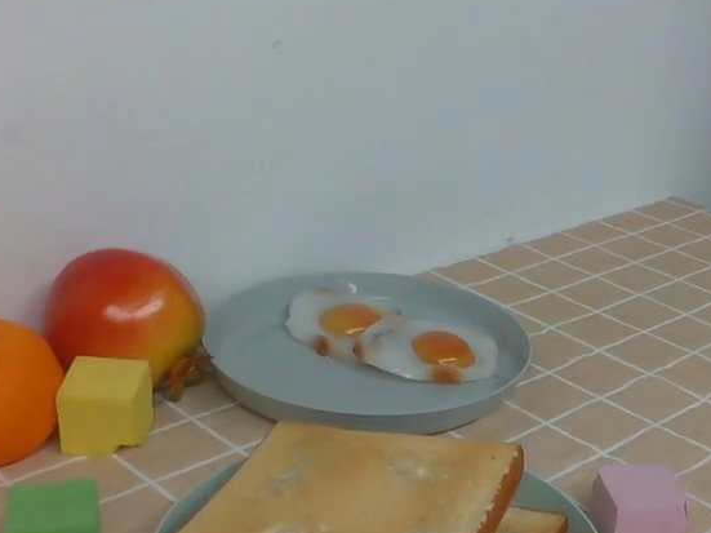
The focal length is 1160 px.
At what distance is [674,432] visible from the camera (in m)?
0.630

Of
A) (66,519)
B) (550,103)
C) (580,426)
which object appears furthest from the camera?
(550,103)

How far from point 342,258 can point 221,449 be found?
0.197 m

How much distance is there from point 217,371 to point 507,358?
166mm

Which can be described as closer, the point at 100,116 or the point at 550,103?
the point at 100,116

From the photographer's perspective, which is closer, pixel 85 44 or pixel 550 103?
pixel 85 44

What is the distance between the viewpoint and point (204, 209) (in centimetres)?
67.2

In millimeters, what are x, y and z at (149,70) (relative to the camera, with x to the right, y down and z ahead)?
(-104, -99, 619)

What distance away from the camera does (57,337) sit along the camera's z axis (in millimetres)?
604

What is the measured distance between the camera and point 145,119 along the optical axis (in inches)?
24.68

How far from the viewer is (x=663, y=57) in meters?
0.883

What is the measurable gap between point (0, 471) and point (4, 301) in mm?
93

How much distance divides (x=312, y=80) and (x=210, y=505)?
0.968ft

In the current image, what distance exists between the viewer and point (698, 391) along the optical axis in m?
0.679

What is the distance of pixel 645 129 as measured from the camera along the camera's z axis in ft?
2.960

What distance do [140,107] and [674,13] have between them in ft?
1.453

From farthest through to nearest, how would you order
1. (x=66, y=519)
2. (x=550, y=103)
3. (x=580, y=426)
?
(x=550, y=103) → (x=580, y=426) → (x=66, y=519)

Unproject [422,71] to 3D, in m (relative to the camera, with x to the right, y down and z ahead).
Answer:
(0.042, -0.122, 0.738)

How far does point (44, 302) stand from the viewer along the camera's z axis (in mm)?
630

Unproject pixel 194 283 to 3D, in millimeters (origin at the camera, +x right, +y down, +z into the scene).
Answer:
(-92, 10, 685)

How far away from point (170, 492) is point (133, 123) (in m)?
0.194

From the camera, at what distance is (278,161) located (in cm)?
69.1

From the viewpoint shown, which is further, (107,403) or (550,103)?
(550,103)
